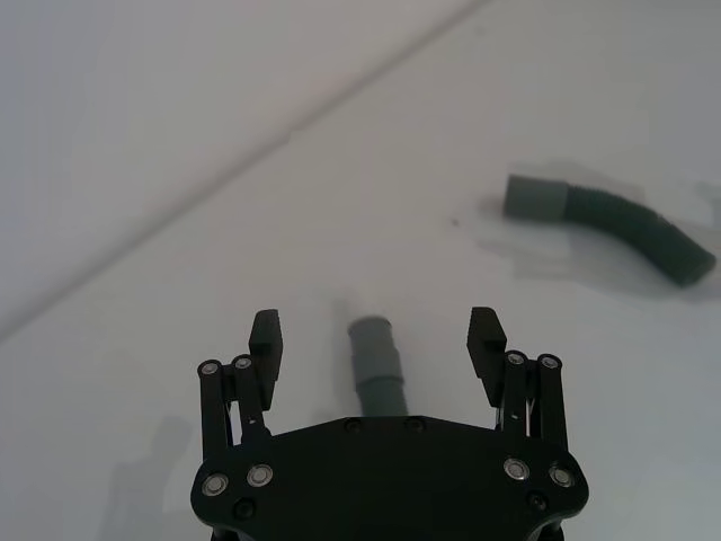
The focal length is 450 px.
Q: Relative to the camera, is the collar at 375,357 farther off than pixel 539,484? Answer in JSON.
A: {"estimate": true}
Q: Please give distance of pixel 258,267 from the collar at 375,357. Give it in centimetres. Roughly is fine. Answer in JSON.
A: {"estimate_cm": 11}
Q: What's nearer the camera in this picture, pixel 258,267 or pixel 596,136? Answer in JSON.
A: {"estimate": "pixel 258,267"}
